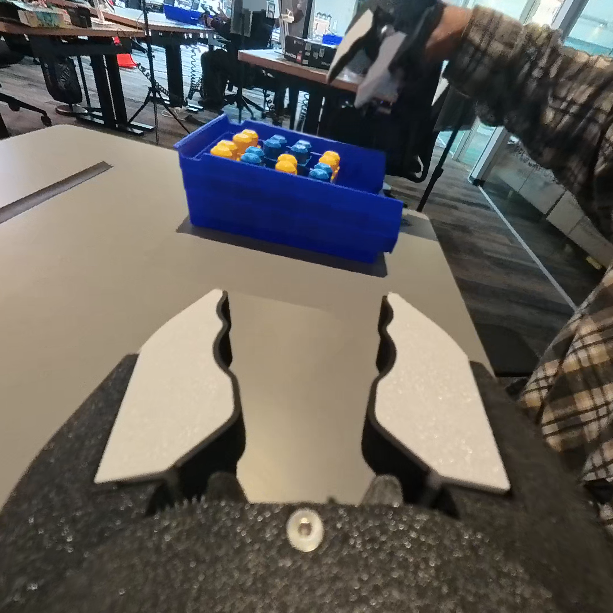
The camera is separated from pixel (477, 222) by 288.3 cm.
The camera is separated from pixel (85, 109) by 296.7 cm.
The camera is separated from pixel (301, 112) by 322.0 cm.
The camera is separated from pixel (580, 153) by 40.3 cm.
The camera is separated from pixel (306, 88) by 154.6 cm.
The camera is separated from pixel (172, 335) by 9.7 cm.
